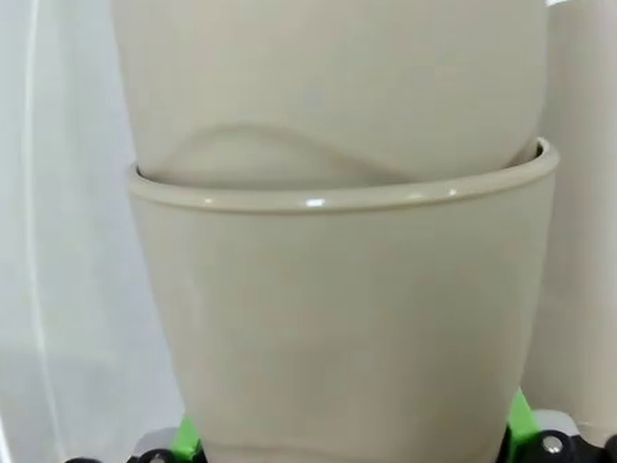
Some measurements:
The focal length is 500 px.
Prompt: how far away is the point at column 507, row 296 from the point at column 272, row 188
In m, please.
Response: Measured in 3D, the distance from the point at column 272, row 188 to the point at column 507, row 296 is 0.040m.

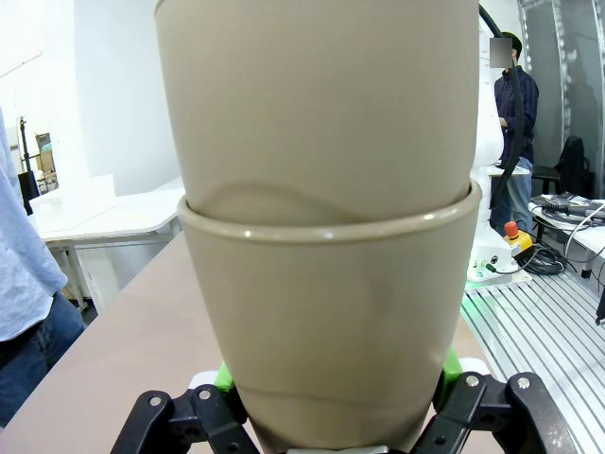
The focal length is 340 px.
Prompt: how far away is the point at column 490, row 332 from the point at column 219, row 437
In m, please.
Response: Measured in 3D, the distance from the point at column 219, row 437 to the point at column 490, row 332 is 0.675m.

